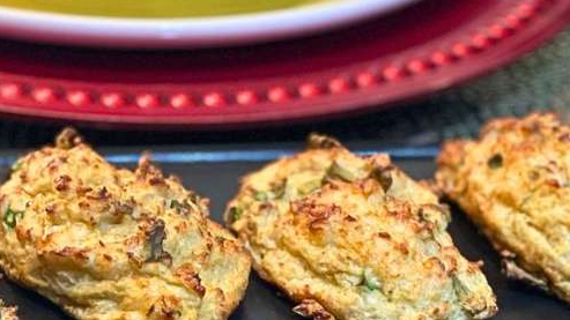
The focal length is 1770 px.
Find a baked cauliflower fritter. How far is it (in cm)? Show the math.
Location: (358, 244)
Edge pixels: (243, 179), (490, 315)
Span in pixels = √((490 - 243)² + (315 - 179)²) = 282 px
Physical span ≈ 7.2 cm
Depth = focal length × physical span / span in pixels = 1770 × 7.2 / 282 = 45.2 cm
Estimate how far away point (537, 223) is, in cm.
46.6
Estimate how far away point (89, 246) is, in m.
0.433
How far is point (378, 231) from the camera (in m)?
0.451
